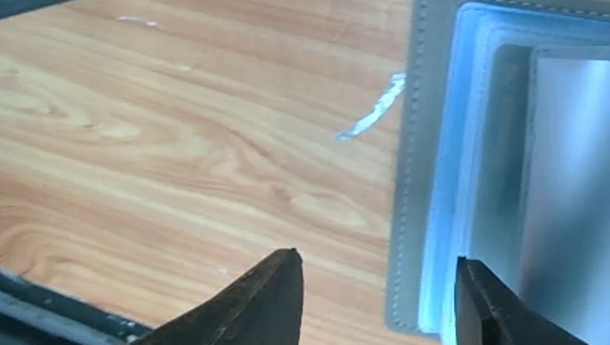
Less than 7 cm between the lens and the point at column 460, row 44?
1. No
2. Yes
1.
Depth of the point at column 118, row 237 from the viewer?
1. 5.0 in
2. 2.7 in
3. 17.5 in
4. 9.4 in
4.
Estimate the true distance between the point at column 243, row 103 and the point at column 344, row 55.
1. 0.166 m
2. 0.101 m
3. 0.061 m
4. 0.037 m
4.
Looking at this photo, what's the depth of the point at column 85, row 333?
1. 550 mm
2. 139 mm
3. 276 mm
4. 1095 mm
3.
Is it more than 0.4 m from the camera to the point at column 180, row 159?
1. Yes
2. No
2.
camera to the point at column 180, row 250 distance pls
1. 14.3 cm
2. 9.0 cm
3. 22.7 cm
3.
